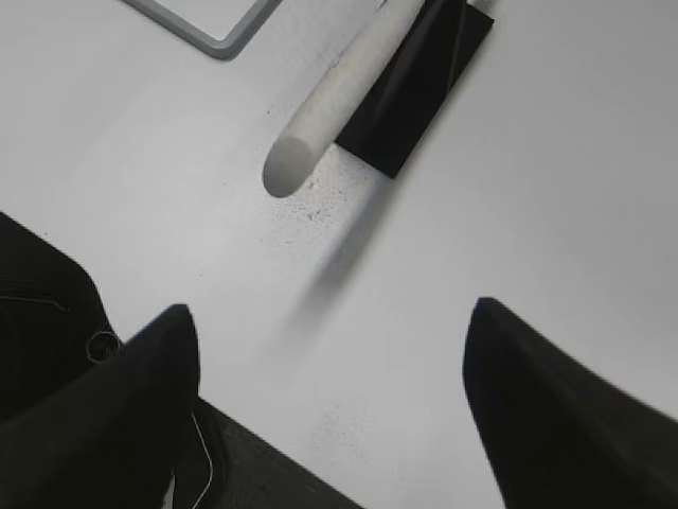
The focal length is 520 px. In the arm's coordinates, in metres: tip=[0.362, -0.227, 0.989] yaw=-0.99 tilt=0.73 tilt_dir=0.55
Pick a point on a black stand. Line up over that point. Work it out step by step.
Black stand: pixel (418, 80)
Spot straight below the gripper: (321, 376)
Error right in the picture: about 0.070 m
Error up in the picture: about 0.204 m
Picture right, in the arm's axes = (cos(yaw), sin(yaw)) = (cos(-0.99), sin(-0.99)) = (0.549, -0.836)
Picture up, in the arm's axes = (-sin(yaw), cos(yaw)) = (0.836, 0.549)
Move = error right * picture right + error up * picture up = 0.070 * (0.549, -0.836) + 0.204 * (0.836, 0.549) = (0.209, 0.053) m
New position = tip + move = (0.362, -0.227) + (0.209, 0.053) = (0.571, -0.174) m
Distance to move = sqrt(0.209^2 + 0.053^2) = 0.216 m
Lined up already (within 0.02 m)? 0.216 >= 0.02, so no
